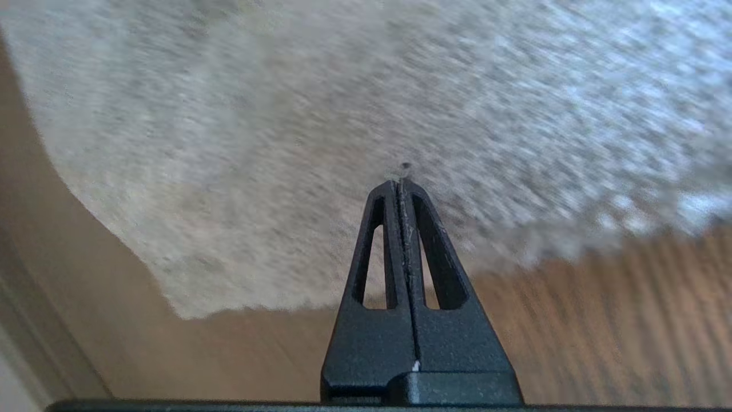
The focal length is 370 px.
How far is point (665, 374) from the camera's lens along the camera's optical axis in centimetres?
11.3

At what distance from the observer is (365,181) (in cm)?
14.7

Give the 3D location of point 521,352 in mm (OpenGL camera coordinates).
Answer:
(58, -55, -139)

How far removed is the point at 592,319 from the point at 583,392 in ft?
0.098

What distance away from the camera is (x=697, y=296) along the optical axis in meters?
0.105

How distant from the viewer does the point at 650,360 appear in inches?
4.51

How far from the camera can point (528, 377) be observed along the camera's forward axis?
139mm

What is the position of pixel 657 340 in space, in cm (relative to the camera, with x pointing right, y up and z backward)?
(9.0, -4.1, -11.2)

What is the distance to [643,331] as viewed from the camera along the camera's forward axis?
0.114 metres

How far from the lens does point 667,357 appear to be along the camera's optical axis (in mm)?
112

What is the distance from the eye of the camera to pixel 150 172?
0.224 metres

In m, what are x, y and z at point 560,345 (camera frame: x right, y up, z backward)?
(0.069, -0.049, -0.130)

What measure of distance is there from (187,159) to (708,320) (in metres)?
0.234

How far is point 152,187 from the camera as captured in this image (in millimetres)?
227
